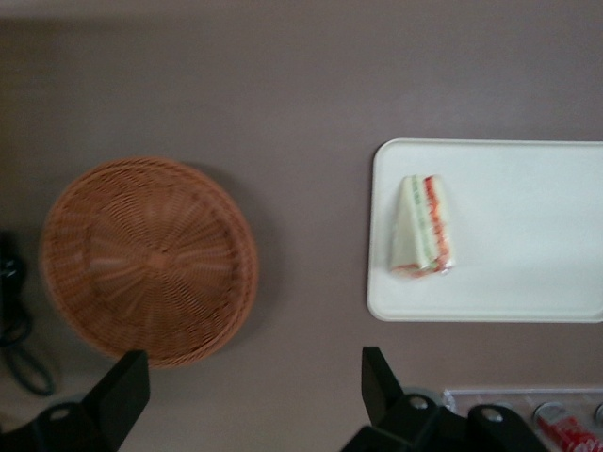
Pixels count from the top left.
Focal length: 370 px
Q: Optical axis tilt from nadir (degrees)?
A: ~9 degrees
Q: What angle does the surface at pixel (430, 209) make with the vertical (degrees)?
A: ~41 degrees
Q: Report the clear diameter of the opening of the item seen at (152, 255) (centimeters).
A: ~27.4 cm
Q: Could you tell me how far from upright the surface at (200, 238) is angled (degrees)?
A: ~86 degrees
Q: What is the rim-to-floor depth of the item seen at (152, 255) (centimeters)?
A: ~4.2 cm
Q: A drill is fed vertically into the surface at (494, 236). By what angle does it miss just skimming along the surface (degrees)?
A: ~90 degrees
